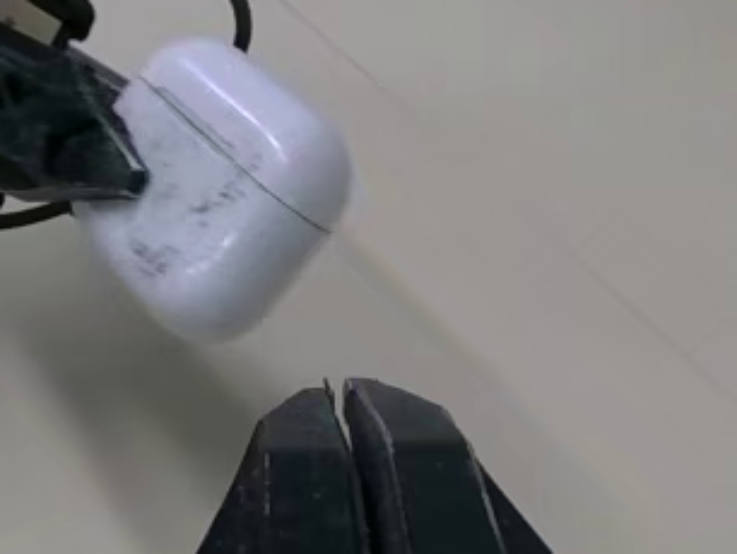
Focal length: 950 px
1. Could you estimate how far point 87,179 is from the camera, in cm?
17.1 cm from the camera.
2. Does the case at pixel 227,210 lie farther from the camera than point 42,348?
no
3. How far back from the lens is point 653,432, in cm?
Around 30.9 cm.
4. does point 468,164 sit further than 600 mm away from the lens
no
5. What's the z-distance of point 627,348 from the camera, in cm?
Maybe 33.5 cm.
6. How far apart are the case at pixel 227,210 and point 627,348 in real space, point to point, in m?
It's about 0.221 m.
